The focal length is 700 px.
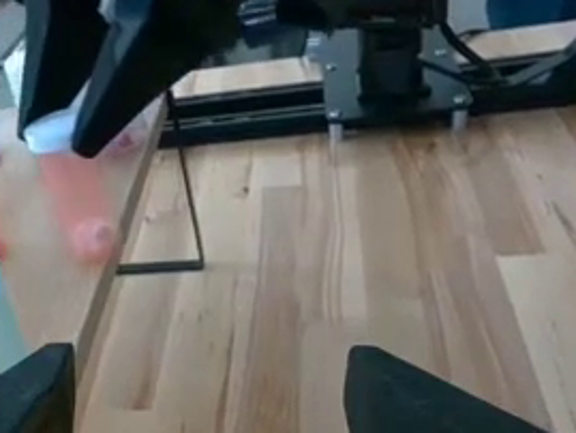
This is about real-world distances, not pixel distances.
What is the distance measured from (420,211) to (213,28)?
12.86 inches

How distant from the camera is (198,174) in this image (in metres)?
0.652

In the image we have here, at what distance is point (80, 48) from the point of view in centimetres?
27.6

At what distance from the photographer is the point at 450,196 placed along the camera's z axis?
0.581 meters

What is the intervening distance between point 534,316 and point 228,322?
19.4 cm

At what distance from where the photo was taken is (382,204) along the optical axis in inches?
22.83

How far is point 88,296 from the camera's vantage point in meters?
0.285

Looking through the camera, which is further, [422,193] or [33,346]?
[422,193]

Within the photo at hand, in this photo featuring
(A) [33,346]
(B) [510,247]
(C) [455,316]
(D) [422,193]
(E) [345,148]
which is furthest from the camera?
(E) [345,148]

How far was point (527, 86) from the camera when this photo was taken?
0.668m

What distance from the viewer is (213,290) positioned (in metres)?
0.512

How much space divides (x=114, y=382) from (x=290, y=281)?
0.147 m

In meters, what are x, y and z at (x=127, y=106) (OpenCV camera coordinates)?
(-0.060, -0.041, 0.255)

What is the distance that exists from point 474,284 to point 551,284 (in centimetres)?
4.6

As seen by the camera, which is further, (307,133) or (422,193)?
(307,133)

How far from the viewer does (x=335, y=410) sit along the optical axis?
411 mm

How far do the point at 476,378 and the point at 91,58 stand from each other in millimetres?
285

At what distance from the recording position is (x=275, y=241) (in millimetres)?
555

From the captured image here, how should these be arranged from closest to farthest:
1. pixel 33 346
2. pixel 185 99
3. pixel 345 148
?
pixel 33 346 < pixel 345 148 < pixel 185 99

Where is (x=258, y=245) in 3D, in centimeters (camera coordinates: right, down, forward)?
(-2.5, 2.3, 55.2)

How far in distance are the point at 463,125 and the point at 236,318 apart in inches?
11.97

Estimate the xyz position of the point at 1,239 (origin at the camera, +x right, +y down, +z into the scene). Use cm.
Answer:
(-14.1, 1.1, 32.3)

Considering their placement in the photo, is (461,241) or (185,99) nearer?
(461,241)
